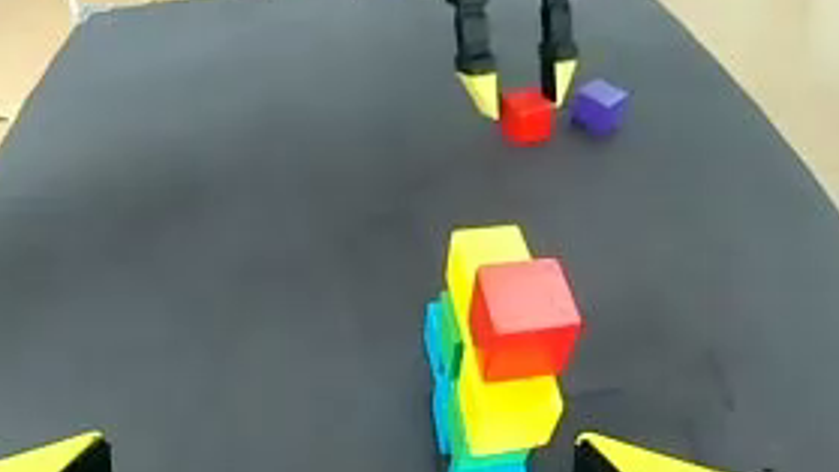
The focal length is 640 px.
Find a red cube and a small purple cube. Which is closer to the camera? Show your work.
Red cube: pixel (521, 317), depth ≈ 19.9 cm
Small purple cube: pixel (596, 100), depth ≈ 46.0 cm
Comparison: 19.9 < 46.0
Closer: red cube
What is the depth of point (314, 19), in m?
0.622
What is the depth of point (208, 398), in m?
0.310
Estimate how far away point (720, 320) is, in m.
0.333
